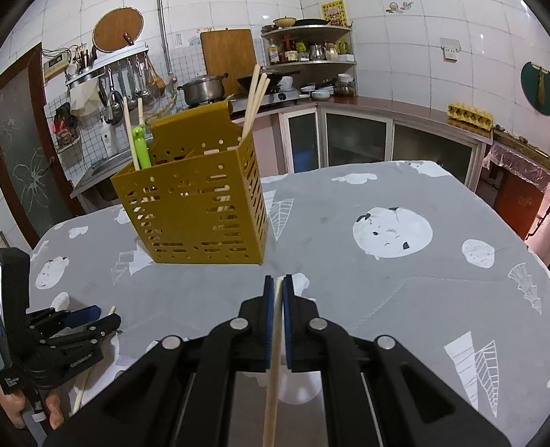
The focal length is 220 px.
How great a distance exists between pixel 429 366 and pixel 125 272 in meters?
0.361

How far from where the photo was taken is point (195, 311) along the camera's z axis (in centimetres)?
19.7

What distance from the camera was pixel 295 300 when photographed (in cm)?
9.7

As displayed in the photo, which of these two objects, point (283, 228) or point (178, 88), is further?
point (178, 88)

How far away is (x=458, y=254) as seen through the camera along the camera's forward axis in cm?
19.5

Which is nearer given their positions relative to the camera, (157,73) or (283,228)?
(283,228)

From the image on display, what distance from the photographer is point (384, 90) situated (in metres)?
1.349

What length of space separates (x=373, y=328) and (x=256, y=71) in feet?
0.892

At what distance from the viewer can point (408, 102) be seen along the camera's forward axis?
1.244 m

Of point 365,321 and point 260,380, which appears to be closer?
point 260,380

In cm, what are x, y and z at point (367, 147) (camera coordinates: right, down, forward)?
(56.4, -46.4, 120.4)

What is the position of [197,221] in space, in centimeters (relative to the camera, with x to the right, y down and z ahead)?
(-7.8, -0.2, 21.3)

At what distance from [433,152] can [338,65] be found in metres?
1.169

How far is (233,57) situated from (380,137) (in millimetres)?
1230

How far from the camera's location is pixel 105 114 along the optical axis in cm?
97.4

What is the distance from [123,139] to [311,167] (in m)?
1.353

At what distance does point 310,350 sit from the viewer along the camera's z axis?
0.225ft

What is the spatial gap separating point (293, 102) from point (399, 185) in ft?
3.980

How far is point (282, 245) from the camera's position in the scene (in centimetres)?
25.7

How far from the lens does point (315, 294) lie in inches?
7.80

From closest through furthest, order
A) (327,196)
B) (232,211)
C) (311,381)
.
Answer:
(311,381) < (232,211) < (327,196)

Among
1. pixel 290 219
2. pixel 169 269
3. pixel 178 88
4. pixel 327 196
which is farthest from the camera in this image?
pixel 178 88

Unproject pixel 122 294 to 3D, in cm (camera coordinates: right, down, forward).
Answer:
(-19.3, 8.9, 21.9)
